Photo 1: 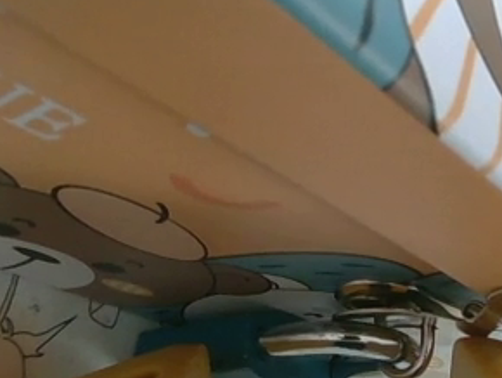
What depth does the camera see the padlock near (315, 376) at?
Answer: 10.2 cm
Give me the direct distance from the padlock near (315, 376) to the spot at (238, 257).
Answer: 3.0 cm
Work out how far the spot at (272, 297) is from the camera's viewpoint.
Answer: 9.5 cm
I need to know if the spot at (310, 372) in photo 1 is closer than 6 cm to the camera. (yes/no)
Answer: No
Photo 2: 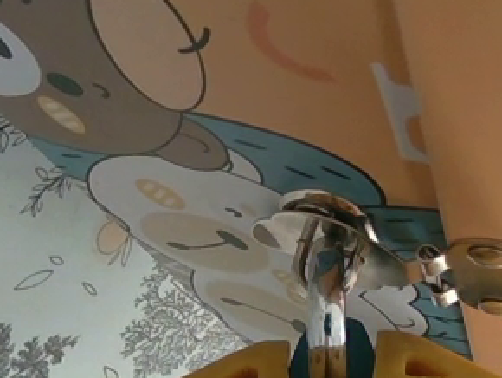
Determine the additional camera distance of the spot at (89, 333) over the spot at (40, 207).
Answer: 2.9 cm
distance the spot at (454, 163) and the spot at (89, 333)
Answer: 13.7 cm
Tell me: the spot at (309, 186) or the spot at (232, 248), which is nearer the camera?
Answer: The spot at (309, 186)
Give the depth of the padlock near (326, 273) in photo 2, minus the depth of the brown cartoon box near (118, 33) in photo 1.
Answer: 4.1 cm
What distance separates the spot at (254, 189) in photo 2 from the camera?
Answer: 9.1 cm
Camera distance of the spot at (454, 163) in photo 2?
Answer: 6.6 cm
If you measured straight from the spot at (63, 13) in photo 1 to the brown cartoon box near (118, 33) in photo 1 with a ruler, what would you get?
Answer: 0.3 cm
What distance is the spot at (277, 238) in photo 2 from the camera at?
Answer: 10.0 cm
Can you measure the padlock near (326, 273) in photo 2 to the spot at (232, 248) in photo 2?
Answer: 3.1 cm
